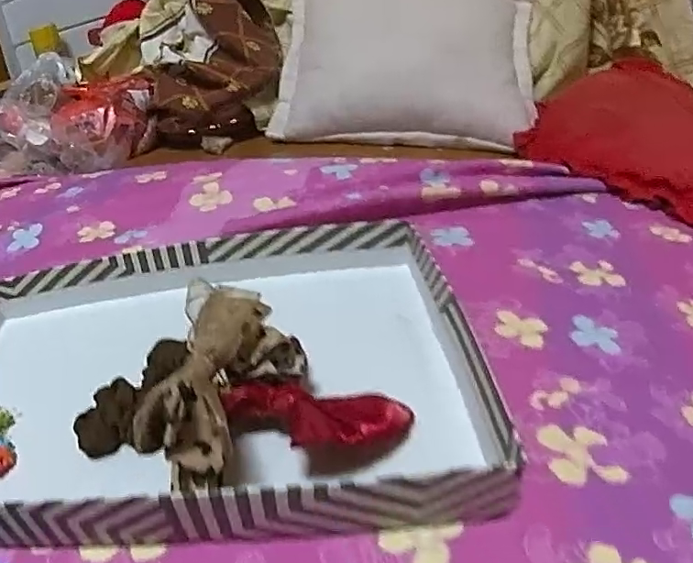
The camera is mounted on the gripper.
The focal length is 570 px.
(1) From the viewpoint of this shot, is pixel [464, 255] under 90 cm away? Write 1 for yes and 0 for no.
Solution: 1
(2) If you measured from the camera, would pixel [67, 169] or pixel [574, 281] be closer?
Solution: pixel [574, 281]
(3) What's the range from the camera to pixel [86, 65] (cm)? Just the number.
Solution: 94.9
(4) In three-dimensional space, how far apart are pixel [86, 65] and pixel [67, 169] (cm)? Just the number.
Solution: 27.1
(5) So how far away from us is pixel [244, 258] in this picture (cm)? Just the number.
Solution: 39.6
(6) Please report the distance between the lens and pixel [388, 228]. Use cm. Just the number.
Solution: 40.0
